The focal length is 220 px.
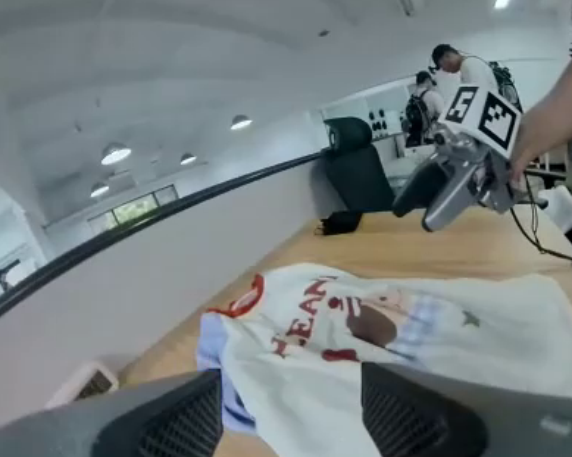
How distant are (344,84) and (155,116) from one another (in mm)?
4269

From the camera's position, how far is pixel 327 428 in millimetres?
155

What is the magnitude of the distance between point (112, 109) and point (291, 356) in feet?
16.830

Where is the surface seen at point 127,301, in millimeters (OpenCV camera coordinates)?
(-328, 142, 383)

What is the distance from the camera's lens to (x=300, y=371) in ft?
0.797

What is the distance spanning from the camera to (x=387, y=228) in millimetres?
627

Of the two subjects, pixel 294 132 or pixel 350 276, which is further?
pixel 294 132

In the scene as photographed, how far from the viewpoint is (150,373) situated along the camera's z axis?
1.056ft

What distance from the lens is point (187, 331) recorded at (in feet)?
1.405

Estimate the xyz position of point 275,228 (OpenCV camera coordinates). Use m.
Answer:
(-0.035, -0.001, 0.754)

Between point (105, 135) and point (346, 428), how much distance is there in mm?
5860

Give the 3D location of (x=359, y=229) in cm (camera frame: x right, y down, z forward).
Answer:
(23.1, 0.2, 68.3)

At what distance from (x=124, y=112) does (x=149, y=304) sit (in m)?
5.047

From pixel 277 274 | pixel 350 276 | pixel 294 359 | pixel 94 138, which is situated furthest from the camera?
pixel 94 138

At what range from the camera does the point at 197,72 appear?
385.2cm

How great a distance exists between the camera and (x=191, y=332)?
0.420 metres

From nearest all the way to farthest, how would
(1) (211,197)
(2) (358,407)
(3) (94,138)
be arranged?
(2) (358,407) → (1) (211,197) → (3) (94,138)

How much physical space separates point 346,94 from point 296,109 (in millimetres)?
1246

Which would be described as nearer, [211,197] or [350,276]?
[350,276]

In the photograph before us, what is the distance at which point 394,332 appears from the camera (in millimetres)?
246

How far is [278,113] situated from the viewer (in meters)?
5.492

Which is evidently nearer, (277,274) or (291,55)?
(277,274)

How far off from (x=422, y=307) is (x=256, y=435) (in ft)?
0.862
